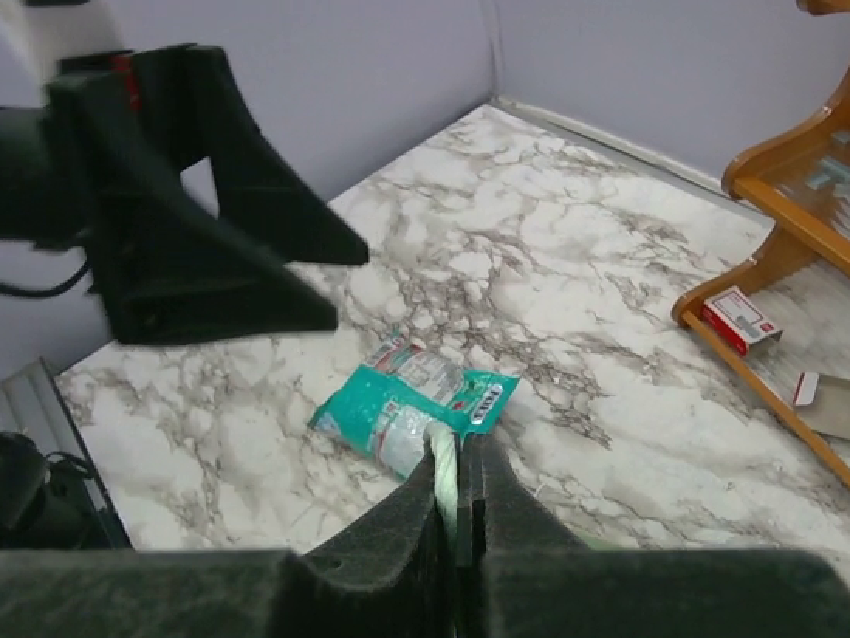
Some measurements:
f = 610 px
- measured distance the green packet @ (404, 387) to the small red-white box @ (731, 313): 312 mm
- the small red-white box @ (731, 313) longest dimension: 69 mm
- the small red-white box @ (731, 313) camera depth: 568 mm
